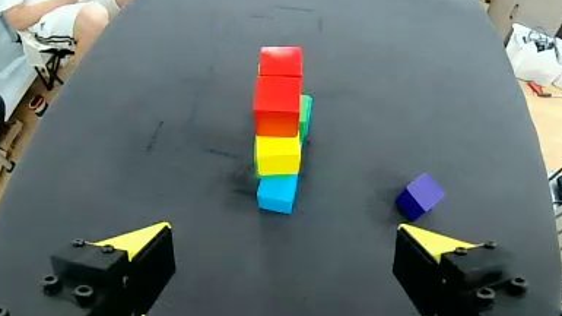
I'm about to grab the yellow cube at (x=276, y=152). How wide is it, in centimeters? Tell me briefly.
The breadth of the yellow cube at (x=276, y=152) is about 3.1cm.
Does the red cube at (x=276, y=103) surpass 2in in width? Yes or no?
No
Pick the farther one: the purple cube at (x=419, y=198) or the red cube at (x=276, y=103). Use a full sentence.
Of the purple cube at (x=419, y=198) and the red cube at (x=276, y=103), the one sitting further away is the purple cube.
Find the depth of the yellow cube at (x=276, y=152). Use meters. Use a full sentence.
In camera coordinates, the yellow cube at (x=276, y=152) has a depth of 0.214m.
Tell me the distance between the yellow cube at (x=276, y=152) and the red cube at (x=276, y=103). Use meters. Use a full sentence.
Taking depth into account, the yellow cube at (x=276, y=152) and the red cube at (x=276, y=103) are 0.036m apart.
